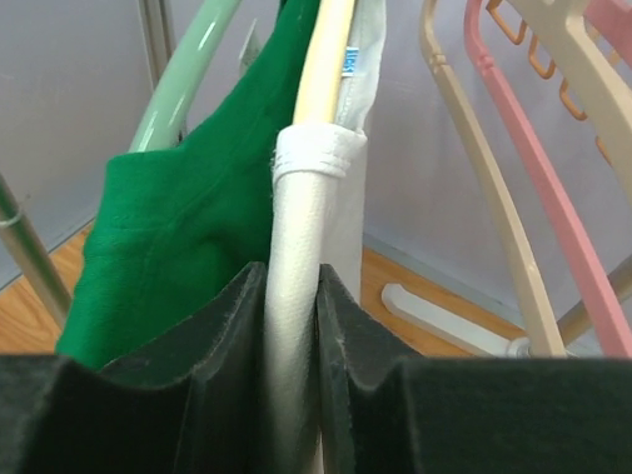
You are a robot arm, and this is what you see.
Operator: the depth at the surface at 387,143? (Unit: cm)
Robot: 59.8
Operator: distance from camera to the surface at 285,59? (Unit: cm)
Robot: 20.4
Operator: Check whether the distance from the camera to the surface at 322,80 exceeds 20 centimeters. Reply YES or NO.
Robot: NO
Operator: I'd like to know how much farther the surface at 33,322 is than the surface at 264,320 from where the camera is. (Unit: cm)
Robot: 45.2
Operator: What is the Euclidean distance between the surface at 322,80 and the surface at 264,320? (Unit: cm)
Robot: 7.4
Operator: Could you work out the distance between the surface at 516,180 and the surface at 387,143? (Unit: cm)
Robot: 15.6
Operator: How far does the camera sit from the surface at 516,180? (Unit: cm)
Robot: 54.0
